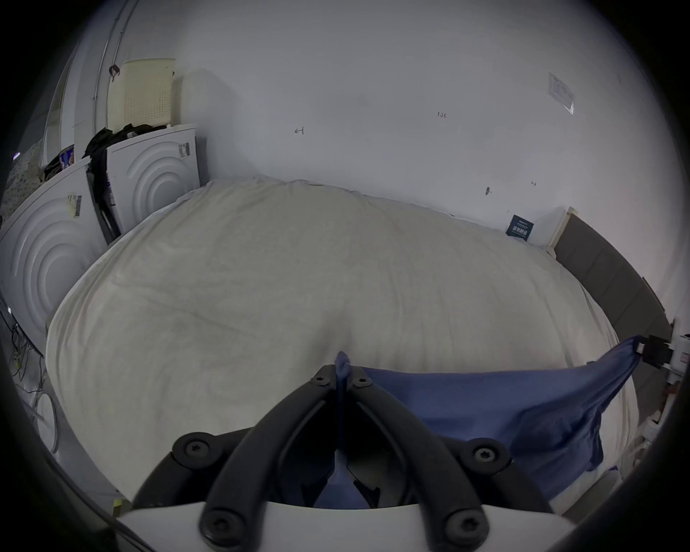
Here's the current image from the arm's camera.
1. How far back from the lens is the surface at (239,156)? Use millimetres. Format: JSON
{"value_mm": 930}
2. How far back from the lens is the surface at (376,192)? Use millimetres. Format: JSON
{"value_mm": 959}
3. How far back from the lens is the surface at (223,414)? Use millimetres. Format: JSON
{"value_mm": 186}
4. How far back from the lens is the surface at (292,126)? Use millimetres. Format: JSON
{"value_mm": 808}
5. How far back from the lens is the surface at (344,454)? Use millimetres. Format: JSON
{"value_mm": 82}
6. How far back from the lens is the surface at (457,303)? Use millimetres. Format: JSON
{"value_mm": 394}
